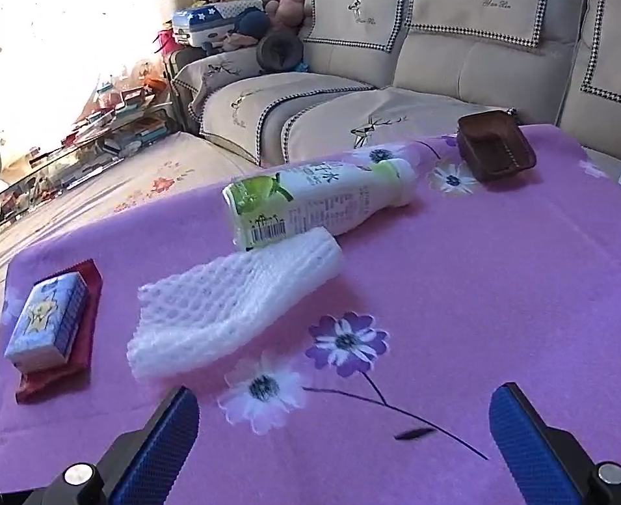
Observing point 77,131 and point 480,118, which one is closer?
point 480,118

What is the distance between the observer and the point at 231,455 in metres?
0.182

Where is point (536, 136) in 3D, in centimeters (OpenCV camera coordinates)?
(24.8, -13.4, 38.3)

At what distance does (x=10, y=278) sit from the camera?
31.2 cm

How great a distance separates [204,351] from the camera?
0.204m

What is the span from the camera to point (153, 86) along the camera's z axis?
7.630 ft

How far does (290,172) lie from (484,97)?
3.961 ft

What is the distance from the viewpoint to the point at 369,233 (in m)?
0.308

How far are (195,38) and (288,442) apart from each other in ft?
7.237

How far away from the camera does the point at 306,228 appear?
284mm

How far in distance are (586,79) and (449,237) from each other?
1.115 metres

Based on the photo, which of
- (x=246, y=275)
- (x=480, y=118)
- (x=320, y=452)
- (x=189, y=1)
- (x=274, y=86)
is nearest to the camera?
(x=320, y=452)

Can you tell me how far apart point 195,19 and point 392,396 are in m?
2.196

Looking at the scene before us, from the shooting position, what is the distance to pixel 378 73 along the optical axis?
159.6 cm

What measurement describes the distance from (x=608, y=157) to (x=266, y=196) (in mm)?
1106

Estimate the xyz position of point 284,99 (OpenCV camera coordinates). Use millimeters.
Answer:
(-106, -590, 1464)

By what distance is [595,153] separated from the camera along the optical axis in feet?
3.017

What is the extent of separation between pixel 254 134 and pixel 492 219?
132.2 cm

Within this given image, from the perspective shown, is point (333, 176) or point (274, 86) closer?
point (333, 176)

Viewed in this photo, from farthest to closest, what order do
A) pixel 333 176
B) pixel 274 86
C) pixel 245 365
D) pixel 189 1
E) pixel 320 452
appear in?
pixel 189 1 > pixel 274 86 > pixel 333 176 > pixel 245 365 > pixel 320 452

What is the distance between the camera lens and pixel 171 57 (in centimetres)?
201.4

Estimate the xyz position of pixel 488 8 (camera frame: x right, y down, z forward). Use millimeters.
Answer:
(600, -878, 1123)

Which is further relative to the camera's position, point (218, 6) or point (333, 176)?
point (218, 6)
